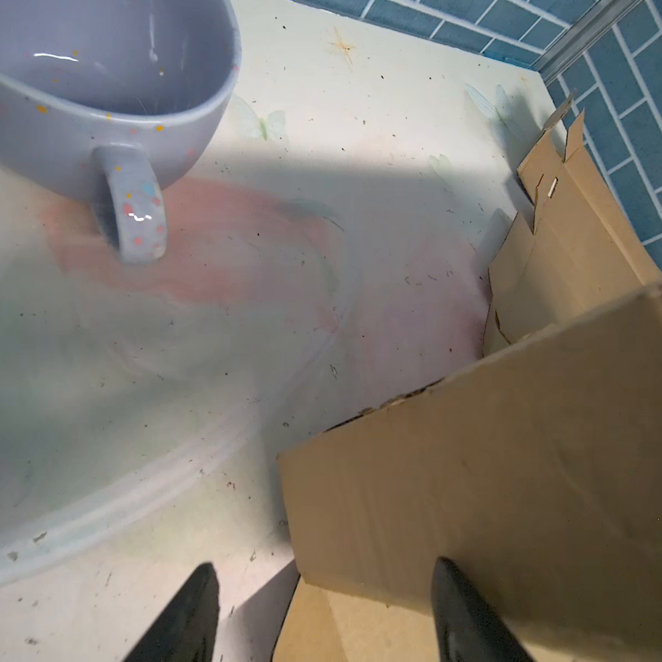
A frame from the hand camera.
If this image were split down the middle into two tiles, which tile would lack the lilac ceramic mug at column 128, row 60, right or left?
Right.
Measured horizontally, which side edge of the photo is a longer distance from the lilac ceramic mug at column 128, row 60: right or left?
Right.
